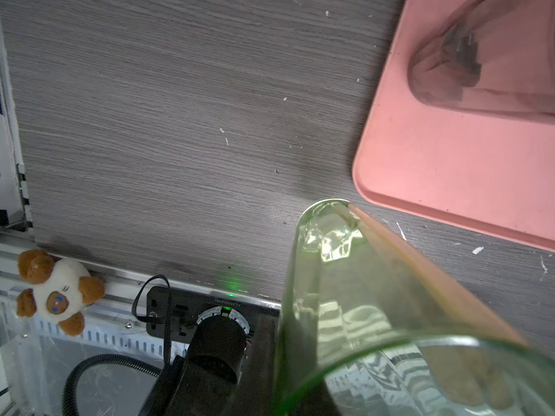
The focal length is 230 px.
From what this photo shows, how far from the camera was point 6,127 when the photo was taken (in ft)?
0.957

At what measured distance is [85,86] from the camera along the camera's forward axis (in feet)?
0.739

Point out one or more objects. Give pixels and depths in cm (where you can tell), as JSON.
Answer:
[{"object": "brown-and-white plush toy", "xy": [53, 291], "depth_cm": 26.3}, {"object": "grey bench", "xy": [153, 144], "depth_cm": 24.0}, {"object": "green glass", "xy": [369, 306]}, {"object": "grey glass", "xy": [485, 72]}, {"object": "black motor housing", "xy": [215, 346], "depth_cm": 25.5}, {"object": "pink tray", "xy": [460, 187], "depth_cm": 23.5}]

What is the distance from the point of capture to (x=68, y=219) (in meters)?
0.276

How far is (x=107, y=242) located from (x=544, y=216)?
0.484 metres

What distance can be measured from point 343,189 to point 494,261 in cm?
18.9

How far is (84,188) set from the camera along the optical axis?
262 millimetres

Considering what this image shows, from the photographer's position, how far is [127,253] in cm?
28.6

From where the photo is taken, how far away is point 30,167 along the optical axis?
25.8 cm

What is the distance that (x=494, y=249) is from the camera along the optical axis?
25.7 centimetres

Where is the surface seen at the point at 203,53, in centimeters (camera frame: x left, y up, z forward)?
(6.8, 13.3, 20.9)

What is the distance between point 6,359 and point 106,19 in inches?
18.10

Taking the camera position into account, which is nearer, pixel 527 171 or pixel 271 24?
pixel 271 24

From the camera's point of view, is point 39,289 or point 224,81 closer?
point 224,81

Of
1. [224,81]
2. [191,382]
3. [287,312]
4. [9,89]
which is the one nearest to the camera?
[287,312]

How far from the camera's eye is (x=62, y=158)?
0.824 feet

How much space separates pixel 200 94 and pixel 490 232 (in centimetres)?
32.4

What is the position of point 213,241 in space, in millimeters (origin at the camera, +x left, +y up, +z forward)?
(75, -36, 274)
